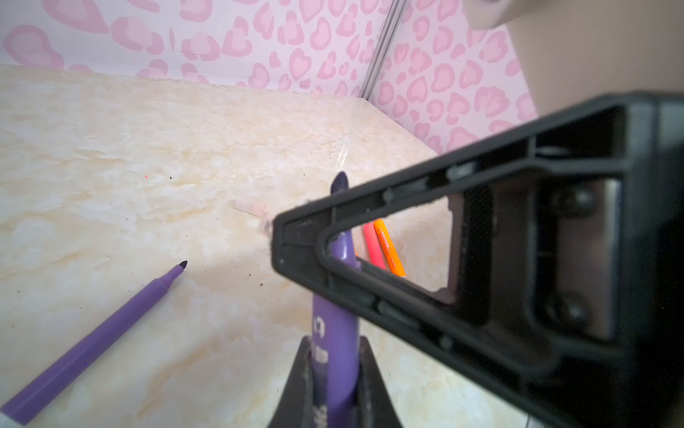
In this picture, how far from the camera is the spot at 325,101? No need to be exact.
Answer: Approximately 69 cm.
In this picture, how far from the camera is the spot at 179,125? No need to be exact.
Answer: Approximately 38 cm.
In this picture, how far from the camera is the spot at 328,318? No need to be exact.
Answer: Approximately 7 cm.
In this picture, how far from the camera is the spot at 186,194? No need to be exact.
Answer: Approximately 29 cm.
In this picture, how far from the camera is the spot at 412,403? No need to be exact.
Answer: Approximately 21 cm.
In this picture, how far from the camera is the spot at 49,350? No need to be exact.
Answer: Approximately 16 cm.
